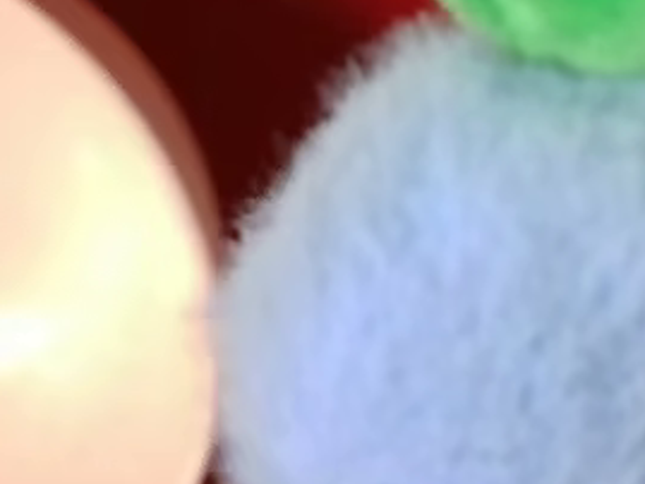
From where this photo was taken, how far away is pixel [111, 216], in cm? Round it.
About 32 cm from the camera.
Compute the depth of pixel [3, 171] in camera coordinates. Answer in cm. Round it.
Roughly 32 cm.
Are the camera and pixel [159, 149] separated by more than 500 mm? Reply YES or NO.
NO
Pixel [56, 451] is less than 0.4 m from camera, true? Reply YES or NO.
YES
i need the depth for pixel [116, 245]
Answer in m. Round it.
Close to 0.32 m.
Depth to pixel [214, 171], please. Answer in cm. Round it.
It's about 32 cm away.
